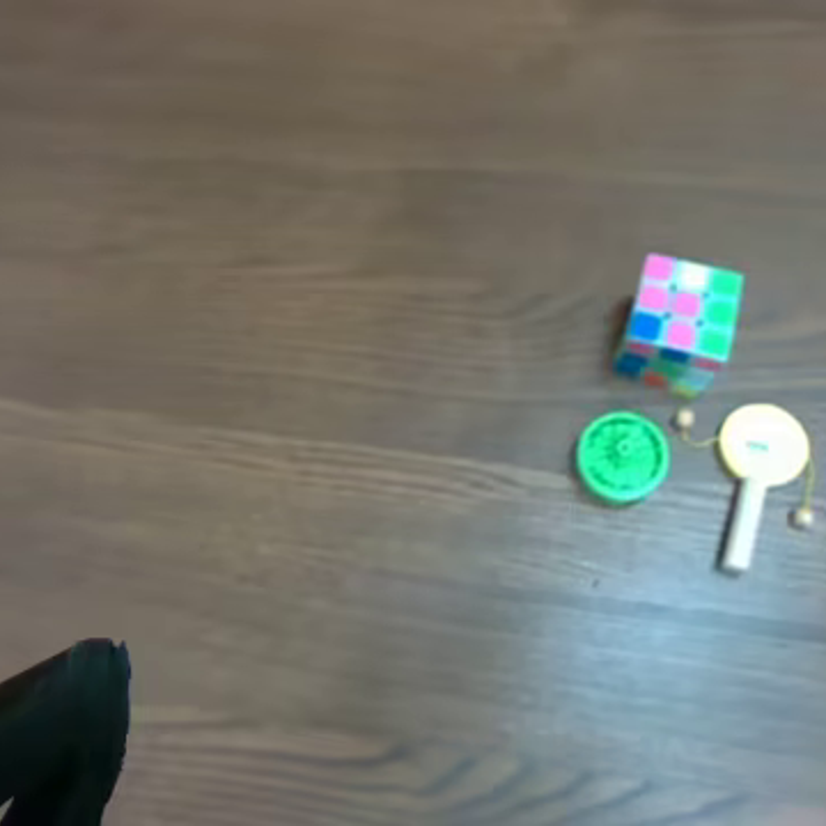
Which should a helper touch first if told to work through the objects from left to right in this photo, the round green ridged disc or the white handle? Answer: The round green ridged disc.
If the robot grabbed at the view's centre and missed the round green ridged disc, on which side of the round green ridged disc did that attempt land, left or right? Answer: Left.
Cutting away the image from the top down, is the multicoloured puzzle cube at (673,352) gone before the white handle? Answer: Yes.
